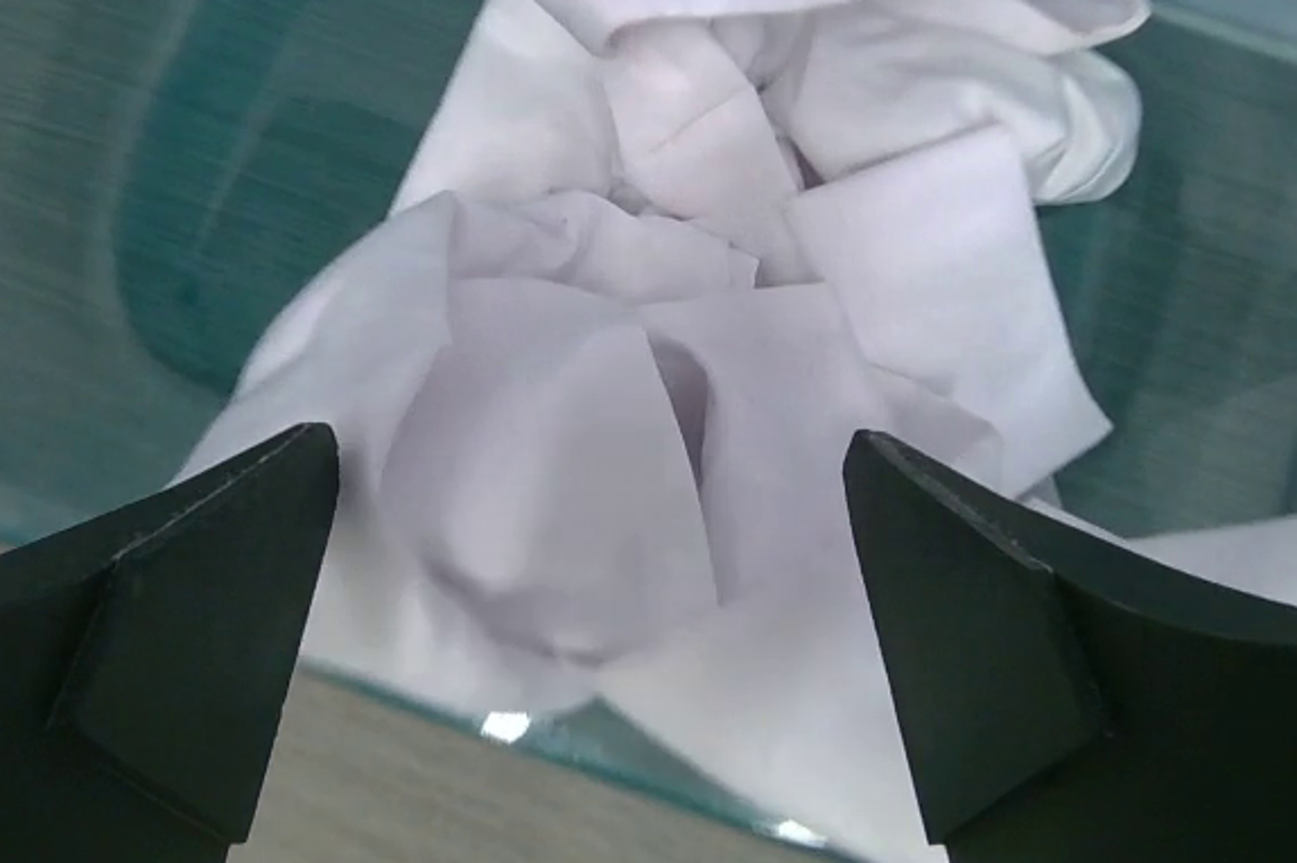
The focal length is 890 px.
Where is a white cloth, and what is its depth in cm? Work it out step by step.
Position in the image: (712, 229)
Opposite edges: (411, 167), (1106, 425)
Size in pixels = √((1106 − 411)² + (425 − 167)²) = 741 px
True size ≈ 20.7 cm
Distance from the camera = focal length × true size ÷ size in pixels = 890 × 20.7 ÷ 741 = 24.9 cm
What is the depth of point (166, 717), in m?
0.094
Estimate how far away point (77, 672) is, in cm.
7.8
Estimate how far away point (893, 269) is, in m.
0.229
